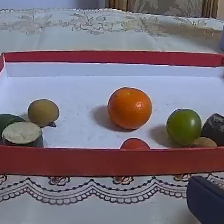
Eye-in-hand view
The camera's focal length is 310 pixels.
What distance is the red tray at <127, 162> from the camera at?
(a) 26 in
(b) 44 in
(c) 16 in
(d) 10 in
(d) 10 in

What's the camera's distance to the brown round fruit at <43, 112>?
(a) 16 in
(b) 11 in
(b) 11 in

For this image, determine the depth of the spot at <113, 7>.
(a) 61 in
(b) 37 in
(b) 37 in

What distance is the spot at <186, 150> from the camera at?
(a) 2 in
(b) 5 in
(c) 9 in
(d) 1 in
(c) 9 in

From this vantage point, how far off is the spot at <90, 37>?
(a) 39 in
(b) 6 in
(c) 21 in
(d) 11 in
(c) 21 in

